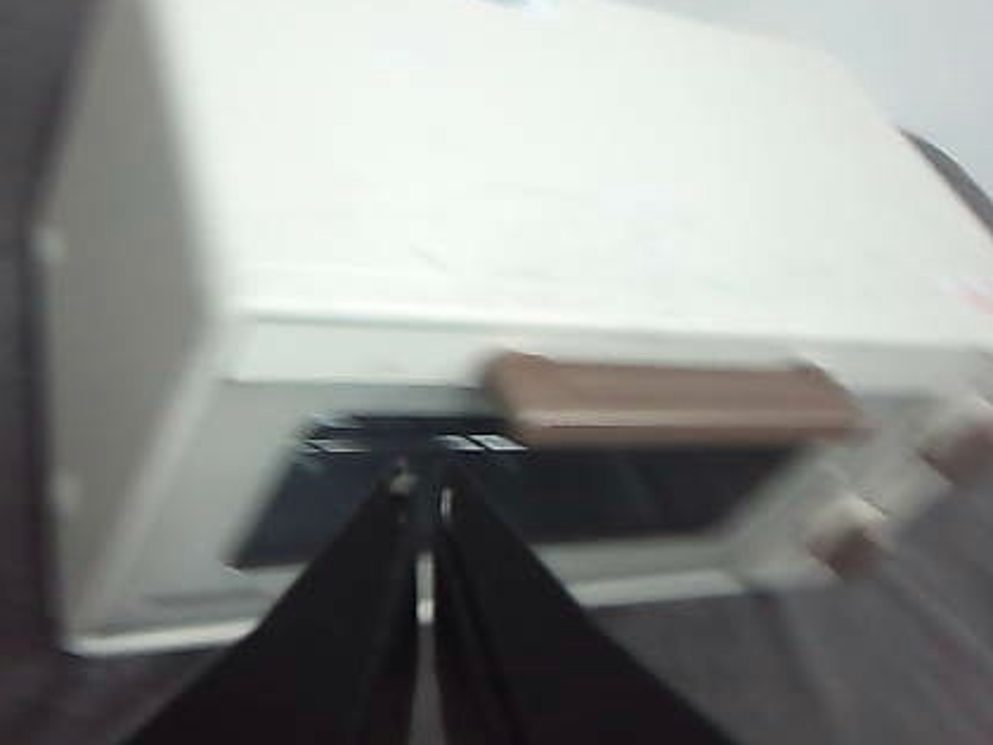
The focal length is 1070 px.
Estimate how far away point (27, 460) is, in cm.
43.7
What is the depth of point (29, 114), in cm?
59.0
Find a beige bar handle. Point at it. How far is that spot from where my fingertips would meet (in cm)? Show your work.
Where the fingertips would meet: pixel (426, 456), depth ≈ 13.3 cm
Beige bar handle: pixel (559, 403), depth ≈ 29.3 cm
Forward = object depth - fingertip depth = 29.3 - 13.3 = 16.0 cm
Right of the fingertips ≈ 3.6 cm
Down from the fingertips ≈ 1.8 cm
Straight-line distance = sqrt(forward^2 + right^2 + down^2) = sqrt(16.0^2 + 3.6^2 + 1.8^2) = 16.5 cm
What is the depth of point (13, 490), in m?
0.425
